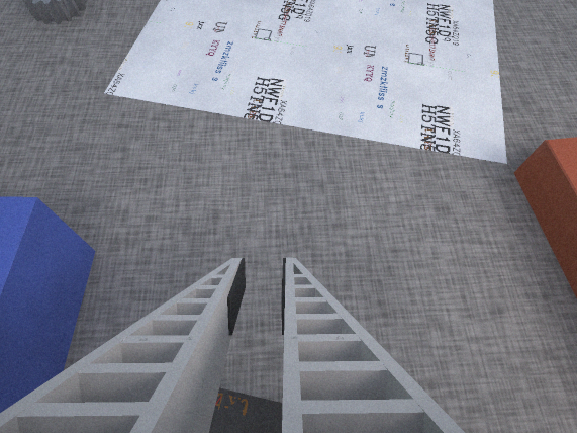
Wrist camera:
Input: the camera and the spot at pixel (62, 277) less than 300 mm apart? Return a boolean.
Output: true
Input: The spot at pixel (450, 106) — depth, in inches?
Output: 11.3 in
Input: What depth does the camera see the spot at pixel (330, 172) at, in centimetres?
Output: 25.6 cm
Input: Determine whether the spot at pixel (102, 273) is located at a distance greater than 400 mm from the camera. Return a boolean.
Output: false
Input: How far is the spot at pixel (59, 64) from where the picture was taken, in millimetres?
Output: 300 mm
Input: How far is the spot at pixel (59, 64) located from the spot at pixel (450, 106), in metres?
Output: 0.306 m
